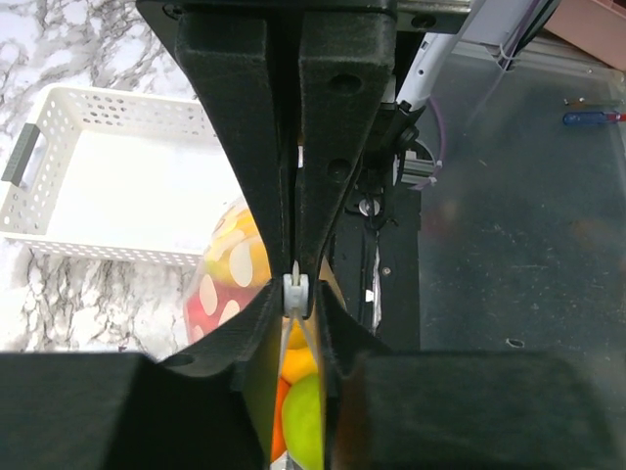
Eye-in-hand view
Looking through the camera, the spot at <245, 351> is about 0.08 meters away.
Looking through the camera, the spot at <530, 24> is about 0.67 meters away.
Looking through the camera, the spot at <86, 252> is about 0.44 meters away.
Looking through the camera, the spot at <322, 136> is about 0.11 meters away.
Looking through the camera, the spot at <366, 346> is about 0.08 meters away.
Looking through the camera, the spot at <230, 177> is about 0.55 meters away.
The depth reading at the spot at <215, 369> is 0.07 meters.
